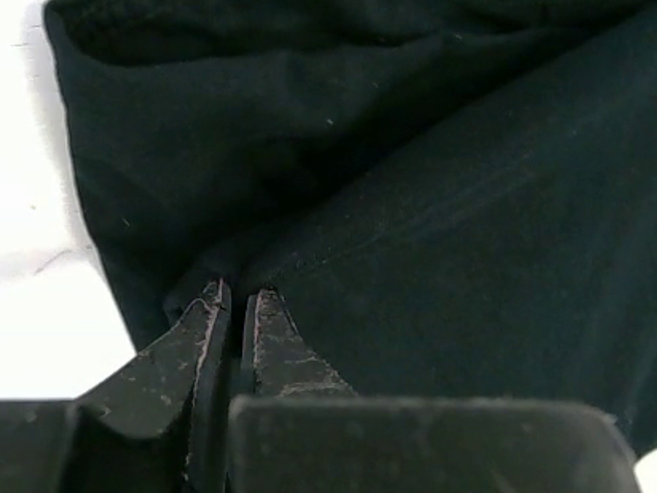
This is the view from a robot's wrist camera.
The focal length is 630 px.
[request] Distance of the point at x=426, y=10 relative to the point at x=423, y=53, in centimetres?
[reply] 1 centimetre
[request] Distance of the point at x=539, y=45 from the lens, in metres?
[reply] 0.19 metres
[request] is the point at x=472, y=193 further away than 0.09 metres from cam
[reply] yes
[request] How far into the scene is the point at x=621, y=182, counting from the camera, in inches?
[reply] 9 inches
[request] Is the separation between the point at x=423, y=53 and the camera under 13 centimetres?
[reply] no
